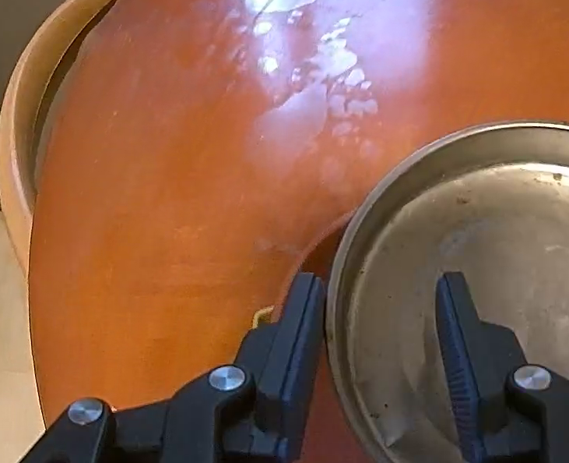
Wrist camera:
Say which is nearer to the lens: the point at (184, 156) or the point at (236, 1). the point at (184, 156)
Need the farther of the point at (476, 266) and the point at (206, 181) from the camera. the point at (206, 181)
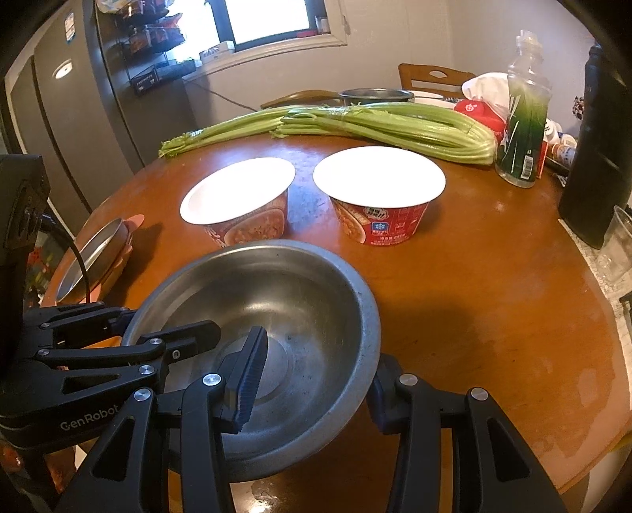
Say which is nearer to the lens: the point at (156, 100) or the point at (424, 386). the point at (424, 386)
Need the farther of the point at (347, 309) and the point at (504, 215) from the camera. the point at (504, 215)
